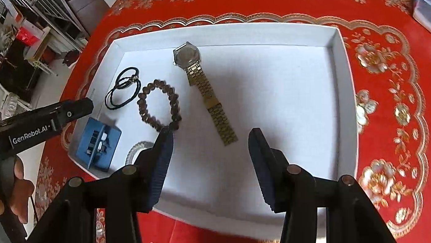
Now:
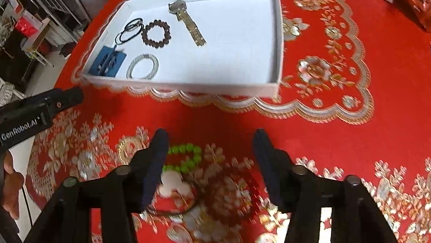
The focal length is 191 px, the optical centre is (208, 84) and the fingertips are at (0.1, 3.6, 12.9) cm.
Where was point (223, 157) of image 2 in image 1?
out of view
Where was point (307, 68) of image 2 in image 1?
[370, 180]
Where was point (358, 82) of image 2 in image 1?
[416, 187]
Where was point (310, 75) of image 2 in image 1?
[372, 190]
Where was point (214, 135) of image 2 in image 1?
out of view
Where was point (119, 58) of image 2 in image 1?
[112, 136]
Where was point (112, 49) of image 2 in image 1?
[102, 121]
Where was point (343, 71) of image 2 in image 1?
[405, 177]
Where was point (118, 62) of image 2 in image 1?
[111, 144]
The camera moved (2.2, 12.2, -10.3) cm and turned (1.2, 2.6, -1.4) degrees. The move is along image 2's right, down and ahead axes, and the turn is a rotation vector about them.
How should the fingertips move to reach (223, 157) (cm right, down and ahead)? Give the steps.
Match in image 1: out of view, so can't triangulate
Depth: about 20.1 cm
Right of the camera: about 1.7 cm
Down from the camera: about 8.0 cm
From the fingertips = (right, down, depth) - fingertips = (1.7, 8.0, 20.1) - (0.1, 3.6, 12.9) = (1.6, 4.4, 7.2) cm
Between the fingers? no
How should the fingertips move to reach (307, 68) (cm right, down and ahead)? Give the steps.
Match in image 1: (370, 180)
Lens distortion: too large to triangulate
Depth: about 22.5 cm
Right of the camera: about 12.9 cm
Down from the camera: about -2.2 cm
From the fingertips = (right, down, depth) - fingertips = (12.9, -2.2, 22.5) - (0.1, 3.6, 12.9) = (12.8, -5.8, 9.6) cm
Between the fingers? no
